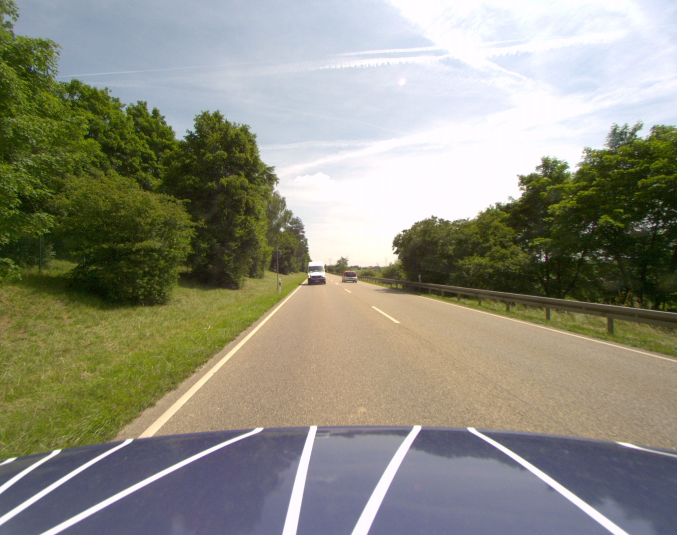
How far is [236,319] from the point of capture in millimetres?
10010

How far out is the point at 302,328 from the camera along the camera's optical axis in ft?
28.6

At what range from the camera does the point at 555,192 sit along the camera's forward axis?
2152 centimetres

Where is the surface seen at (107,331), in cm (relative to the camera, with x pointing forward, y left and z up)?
(874, 706, -194)

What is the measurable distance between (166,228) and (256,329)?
8.26 m

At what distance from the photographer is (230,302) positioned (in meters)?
17.4

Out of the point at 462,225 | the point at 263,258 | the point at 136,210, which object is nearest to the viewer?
the point at 136,210

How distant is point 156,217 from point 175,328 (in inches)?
201

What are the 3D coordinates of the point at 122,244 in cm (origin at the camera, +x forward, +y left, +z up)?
(1181, 883, 92)

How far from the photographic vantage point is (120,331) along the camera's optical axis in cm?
893

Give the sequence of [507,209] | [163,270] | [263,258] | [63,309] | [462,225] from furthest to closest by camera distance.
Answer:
1. [263,258]
2. [507,209]
3. [462,225]
4. [163,270]
5. [63,309]

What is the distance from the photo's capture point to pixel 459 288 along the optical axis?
61.0 feet

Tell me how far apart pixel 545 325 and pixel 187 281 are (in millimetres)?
21091

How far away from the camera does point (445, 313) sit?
12.2m

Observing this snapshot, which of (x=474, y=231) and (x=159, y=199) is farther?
(x=474, y=231)

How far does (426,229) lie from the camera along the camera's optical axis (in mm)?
22797

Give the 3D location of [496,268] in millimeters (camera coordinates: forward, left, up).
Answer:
(18872, -9167, -49)

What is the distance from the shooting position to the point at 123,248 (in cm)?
1091

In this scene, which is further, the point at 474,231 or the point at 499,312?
the point at 474,231

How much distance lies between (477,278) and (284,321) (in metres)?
14.0

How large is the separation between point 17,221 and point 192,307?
27.1ft

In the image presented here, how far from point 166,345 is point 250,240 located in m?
18.3

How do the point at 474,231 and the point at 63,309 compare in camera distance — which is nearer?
the point at 63,309
